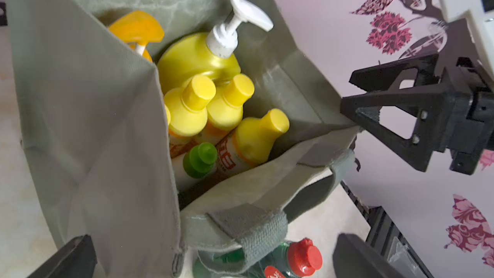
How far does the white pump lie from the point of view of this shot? About 28.1 cm.
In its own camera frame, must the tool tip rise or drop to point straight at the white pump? Up.
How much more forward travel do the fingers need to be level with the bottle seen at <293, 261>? About 11.0 cm.
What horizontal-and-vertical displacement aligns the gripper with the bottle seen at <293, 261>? 8.4 cm to the right, 17.1 cm down.
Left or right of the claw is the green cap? Left.
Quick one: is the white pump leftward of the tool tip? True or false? False.
